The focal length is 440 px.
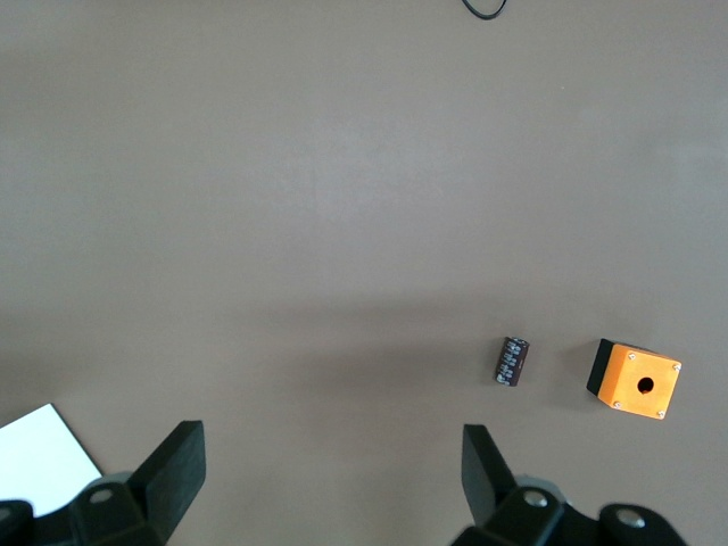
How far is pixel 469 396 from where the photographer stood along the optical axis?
24.27 inches

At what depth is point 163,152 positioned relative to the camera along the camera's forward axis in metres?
0.580

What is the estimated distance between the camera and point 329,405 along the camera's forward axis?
618mm

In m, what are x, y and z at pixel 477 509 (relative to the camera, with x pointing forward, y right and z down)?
(0.127, 0.032, 0.068)

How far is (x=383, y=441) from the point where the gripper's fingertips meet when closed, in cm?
49.4

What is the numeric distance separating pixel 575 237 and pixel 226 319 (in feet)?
1.597

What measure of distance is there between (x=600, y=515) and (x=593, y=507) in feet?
2.184

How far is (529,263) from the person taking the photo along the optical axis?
1.955 feet

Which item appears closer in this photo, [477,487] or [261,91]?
[477,487]

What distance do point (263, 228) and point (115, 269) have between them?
0.695 ft

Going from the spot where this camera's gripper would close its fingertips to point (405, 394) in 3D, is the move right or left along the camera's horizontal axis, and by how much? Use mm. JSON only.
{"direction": "right", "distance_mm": 65}

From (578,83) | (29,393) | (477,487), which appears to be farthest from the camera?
(29,393)

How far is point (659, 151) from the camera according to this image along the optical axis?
22.79 inches

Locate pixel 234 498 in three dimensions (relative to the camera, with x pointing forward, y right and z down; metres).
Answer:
(0.634, -0.191, 0.325)

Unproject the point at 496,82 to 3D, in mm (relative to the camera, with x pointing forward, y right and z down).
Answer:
(570, 169, -250)

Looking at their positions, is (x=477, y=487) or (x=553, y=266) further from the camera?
(x=553, y=266)

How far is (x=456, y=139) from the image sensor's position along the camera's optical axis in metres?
0.578

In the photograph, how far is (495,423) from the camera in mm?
621

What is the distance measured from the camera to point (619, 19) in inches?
22.07

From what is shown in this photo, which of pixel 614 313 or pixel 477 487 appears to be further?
pixel 614 313

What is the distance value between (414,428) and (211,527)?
13.12 inches

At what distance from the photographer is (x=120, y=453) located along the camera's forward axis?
2.056 feet

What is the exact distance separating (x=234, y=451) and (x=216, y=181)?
0.379m

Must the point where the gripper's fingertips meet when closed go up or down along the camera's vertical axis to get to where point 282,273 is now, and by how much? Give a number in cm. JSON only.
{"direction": "up", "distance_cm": 6.1}

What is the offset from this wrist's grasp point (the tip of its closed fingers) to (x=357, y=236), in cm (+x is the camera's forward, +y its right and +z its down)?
(42.8, -0.1, -11.2)

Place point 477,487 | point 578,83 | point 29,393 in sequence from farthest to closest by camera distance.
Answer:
1. point 29,393
2. point 578,83
3. point 477,487

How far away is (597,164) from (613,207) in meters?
0.062
